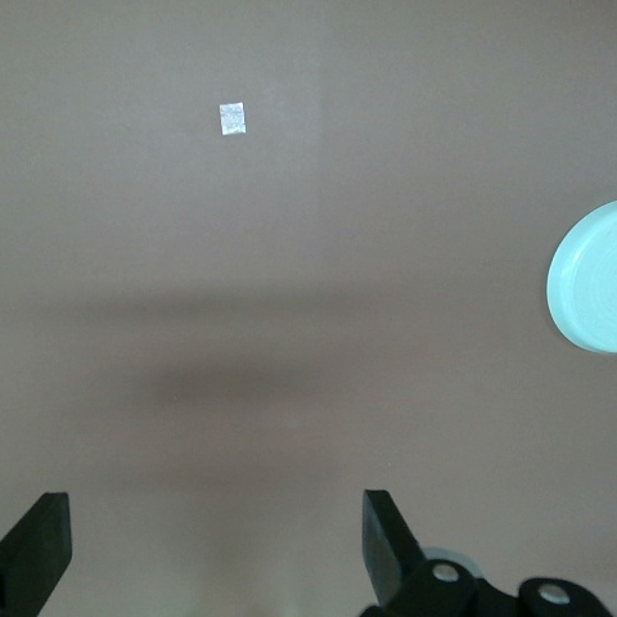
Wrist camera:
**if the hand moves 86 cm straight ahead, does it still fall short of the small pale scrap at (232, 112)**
No.

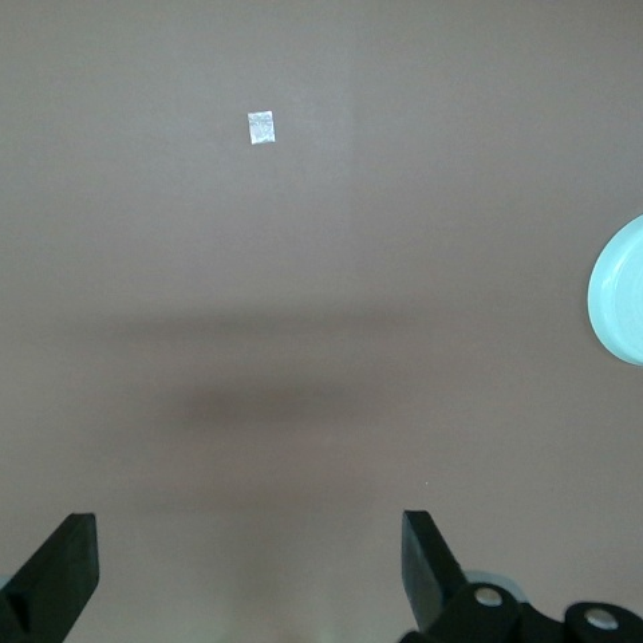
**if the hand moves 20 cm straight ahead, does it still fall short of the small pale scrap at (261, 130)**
Yes.

